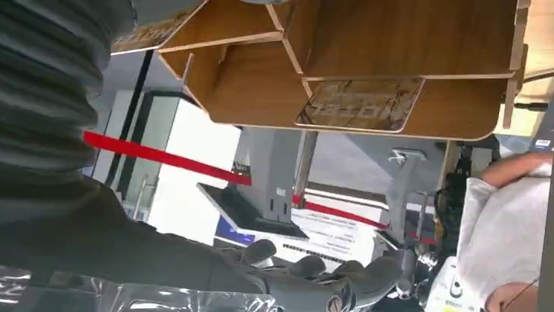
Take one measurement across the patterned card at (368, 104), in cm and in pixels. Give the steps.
Physical span ~ 5.3 cm
Opposite edges: (305, 104), (414, 104)
Span in the image = 414 - 305 = 109 px
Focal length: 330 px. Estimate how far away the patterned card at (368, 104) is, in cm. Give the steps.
Distance = focal length * physical span / span in the image = 330 * 5.3 / 109 = 16.0 cm
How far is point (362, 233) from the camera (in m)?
6.706
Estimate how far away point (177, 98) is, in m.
2.925
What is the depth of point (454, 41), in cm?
14.6
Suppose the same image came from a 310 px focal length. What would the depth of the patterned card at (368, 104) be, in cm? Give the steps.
Distance = focal length * physical span / span in the image = 310 * 5.3 / 109 = 15.1 cm
